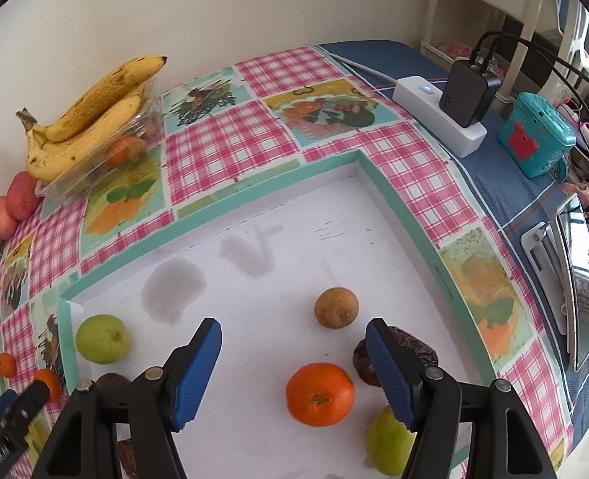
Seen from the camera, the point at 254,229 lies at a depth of 19.3cm.
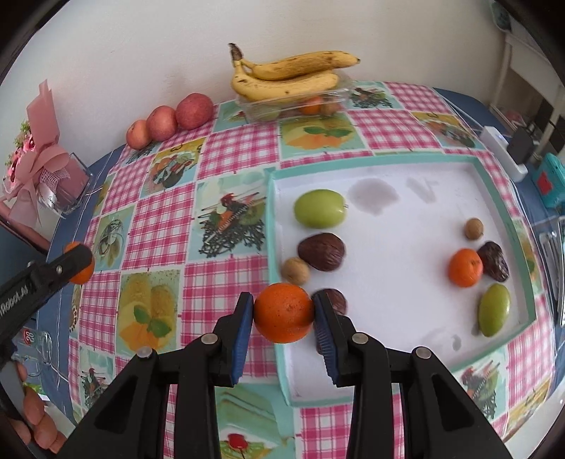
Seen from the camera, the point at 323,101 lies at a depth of 26.5cm.
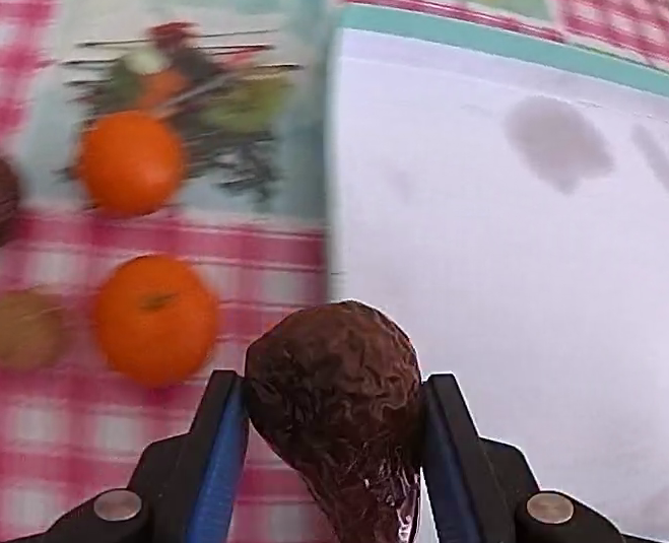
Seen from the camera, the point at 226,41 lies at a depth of 24.3cm.
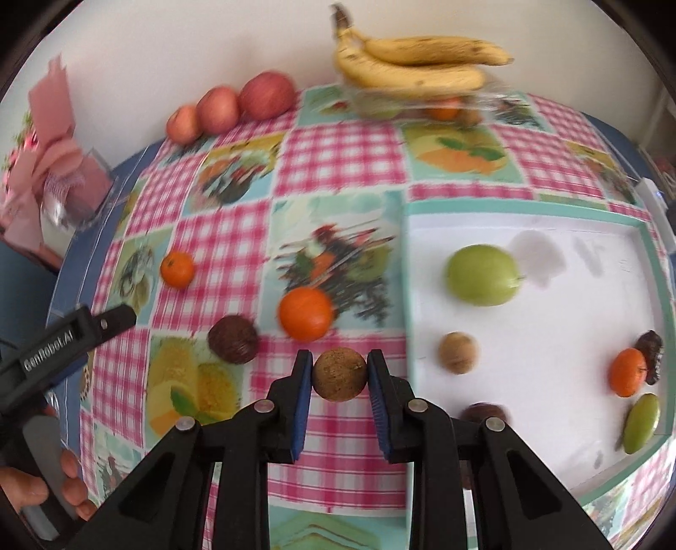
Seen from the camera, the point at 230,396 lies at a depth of 17.2cm.
